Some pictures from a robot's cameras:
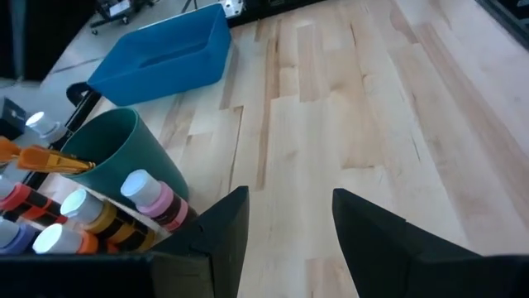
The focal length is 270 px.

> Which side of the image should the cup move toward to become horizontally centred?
Right.
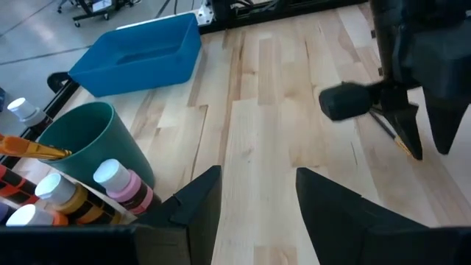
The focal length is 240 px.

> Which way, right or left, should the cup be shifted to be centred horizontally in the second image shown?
Right.
